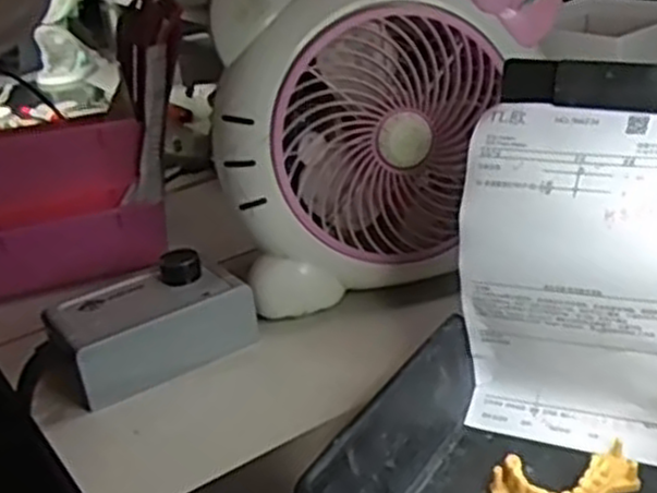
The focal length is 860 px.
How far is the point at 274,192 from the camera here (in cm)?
63.0

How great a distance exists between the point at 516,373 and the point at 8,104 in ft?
3.323

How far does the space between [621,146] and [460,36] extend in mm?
210

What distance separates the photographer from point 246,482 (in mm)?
500

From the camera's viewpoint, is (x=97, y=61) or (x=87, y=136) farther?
(x=97, y=61)

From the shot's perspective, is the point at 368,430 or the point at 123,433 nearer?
the point at 368,430

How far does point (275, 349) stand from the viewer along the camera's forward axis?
0.655m

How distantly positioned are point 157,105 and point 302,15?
0.175m

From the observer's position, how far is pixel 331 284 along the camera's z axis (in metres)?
0.663

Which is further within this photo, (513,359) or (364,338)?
(364,338)

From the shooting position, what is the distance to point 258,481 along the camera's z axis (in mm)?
495

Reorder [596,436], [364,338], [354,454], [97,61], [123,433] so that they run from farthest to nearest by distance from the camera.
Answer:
1. [97,61]
2. [364,338]
3. [123,433]
4. [596,436]
5. [354,454]

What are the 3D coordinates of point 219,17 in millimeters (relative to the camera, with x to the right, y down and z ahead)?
(-76, -159, 607)

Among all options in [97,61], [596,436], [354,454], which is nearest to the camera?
[354,454]

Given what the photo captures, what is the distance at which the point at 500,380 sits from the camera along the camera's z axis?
529 mm

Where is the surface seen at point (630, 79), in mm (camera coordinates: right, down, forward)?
(162, -90, 455)

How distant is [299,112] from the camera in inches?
24.24

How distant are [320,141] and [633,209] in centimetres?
25.9

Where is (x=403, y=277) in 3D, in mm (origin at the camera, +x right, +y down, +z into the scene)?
(59, 24, 669)

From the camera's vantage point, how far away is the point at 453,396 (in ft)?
1.678

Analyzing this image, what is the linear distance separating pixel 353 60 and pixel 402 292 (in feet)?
0.608

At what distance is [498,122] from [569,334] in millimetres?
128

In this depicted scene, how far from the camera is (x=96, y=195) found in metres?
0.720
